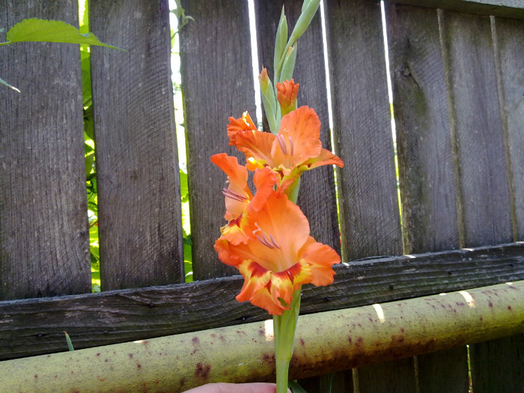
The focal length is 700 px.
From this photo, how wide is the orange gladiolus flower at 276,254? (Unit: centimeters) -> 10.3 centimeters.
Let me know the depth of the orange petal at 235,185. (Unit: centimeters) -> 54.5 centimeters.
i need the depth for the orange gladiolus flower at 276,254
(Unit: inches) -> 20.7 inches.
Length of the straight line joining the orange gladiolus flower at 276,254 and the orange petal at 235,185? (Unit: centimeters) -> 6.4 centimeters.
